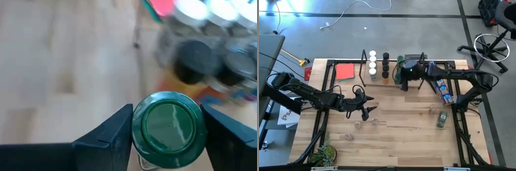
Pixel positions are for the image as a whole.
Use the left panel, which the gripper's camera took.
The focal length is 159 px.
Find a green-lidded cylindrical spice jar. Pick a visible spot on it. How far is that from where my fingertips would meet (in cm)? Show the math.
Where the fingertips would meet: at (166, 110), depth ≈ 10.9 cm
Green-lidded cylindrical spice jar: at (168, 129), depth ≈ 8.7 cm
Ahead = object depth - fingertip depth = 8.7 - 10.9 = -2.2 cm
Right of the fingertips ≈ -0.1 cm
Down from the fingertips ≈ 0.7 cm
Straight-line distance = sqrt(ahead^2 + right^2 + down^2) = sqrt((-2.2)^2 + (-0.1)^2 + 0.7^2) = 2.3 cm
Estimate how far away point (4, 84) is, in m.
0.246
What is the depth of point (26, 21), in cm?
31.6
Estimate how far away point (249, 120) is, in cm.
26.5
